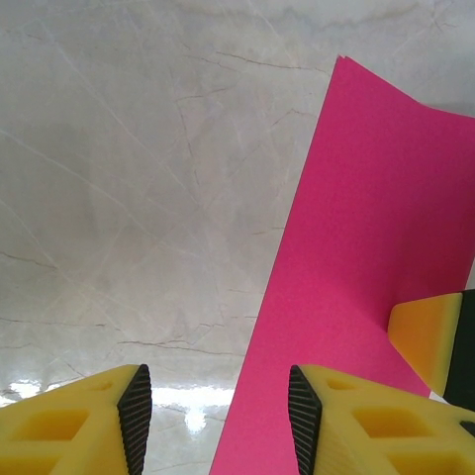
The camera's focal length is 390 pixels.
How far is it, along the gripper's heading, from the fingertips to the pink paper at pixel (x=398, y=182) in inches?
approx. 3.5in
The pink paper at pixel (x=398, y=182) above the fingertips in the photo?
yes
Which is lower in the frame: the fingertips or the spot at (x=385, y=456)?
the spot at (x=385, y=456)
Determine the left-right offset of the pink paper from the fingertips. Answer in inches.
right 3.0in
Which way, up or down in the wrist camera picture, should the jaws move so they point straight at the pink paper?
up
